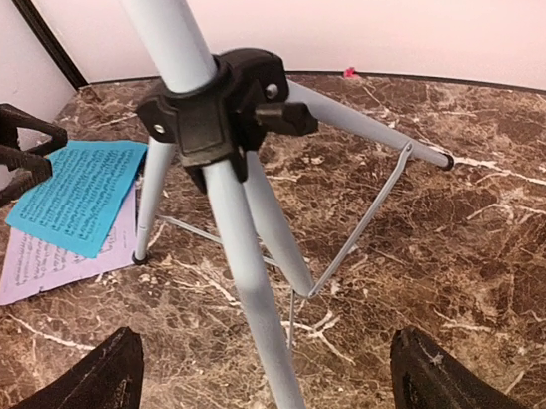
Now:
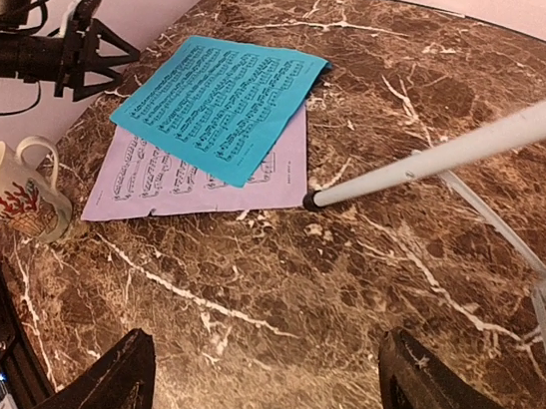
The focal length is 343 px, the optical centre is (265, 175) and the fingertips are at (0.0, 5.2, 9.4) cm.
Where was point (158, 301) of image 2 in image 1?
[54, 354]
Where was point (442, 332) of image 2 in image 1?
[243, 335]
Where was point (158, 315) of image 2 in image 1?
[55, 364]
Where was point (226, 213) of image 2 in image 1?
[88, 279]
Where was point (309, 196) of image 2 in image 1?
[136, 254]
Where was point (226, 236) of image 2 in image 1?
[90, 296]
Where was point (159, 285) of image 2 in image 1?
[53, 342]
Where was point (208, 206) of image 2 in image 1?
[75, 277]
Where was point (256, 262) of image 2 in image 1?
[110, 310]
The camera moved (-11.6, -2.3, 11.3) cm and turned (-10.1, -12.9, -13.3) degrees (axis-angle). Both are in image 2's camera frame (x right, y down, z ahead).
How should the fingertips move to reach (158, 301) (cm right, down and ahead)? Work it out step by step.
Match in image 1: (54, 354)
Lens distortion: too large to triangulate
Depth by eye ≈ 31.8 cm
Right of the camera ≈ -10.8 cm
Down from the camera ≈ 12.7 cm
From the fingertips = (right, down, depth) − fingertips = (-10.8, 12.7, 31.8) − (0.0, 5.2, 9.4) = (-10.8, 7.5, 22.4) cm
Is that point where the fingertips would close? no
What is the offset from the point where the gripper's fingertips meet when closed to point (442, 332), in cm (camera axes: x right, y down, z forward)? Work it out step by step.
Match in image 1: (243, 335)
Lens distortion: too large to triangulate
Depth by eye ≈ 22.4 cm
Right of the camera ≈ 13.9 cm
Down from the camera ≈ 12.3 cm
From the fingertips = (right, down, depth) − fingertips = (13.9, 12.3, 22.4) − (0.0, 5.2, 9.4) = (13.9, 7.1, 13.0) cm
Is that point where the fingertips would close? no
